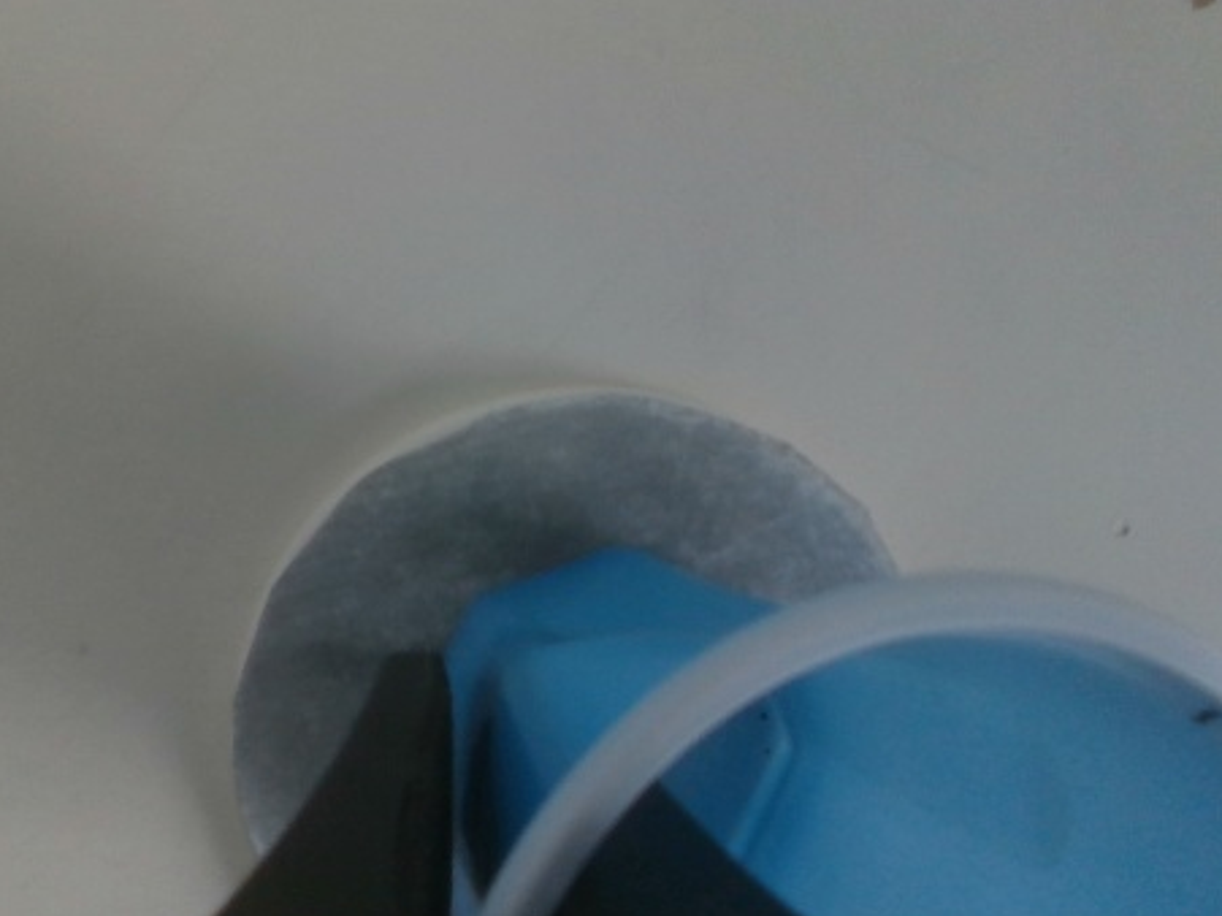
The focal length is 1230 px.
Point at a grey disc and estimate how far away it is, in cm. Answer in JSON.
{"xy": [499, 565], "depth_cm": 14.6}
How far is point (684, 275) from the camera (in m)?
0.152
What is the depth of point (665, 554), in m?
0.148
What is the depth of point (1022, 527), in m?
0.159
